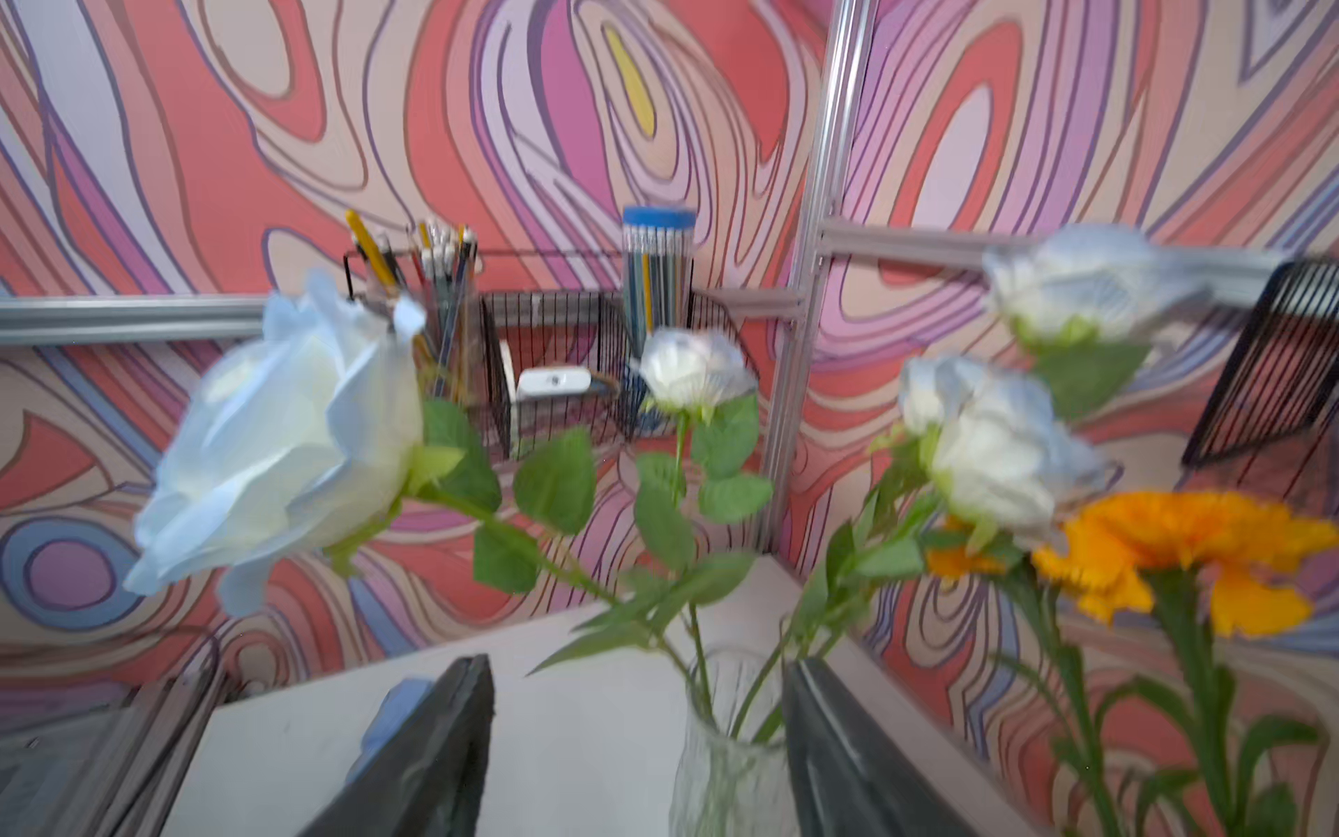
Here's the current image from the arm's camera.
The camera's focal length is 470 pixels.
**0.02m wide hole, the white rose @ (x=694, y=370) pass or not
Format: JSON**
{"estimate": false}

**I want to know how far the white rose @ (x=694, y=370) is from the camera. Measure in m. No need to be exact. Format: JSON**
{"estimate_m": 0.32}

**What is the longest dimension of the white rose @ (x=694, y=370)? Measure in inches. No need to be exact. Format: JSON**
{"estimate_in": 3}

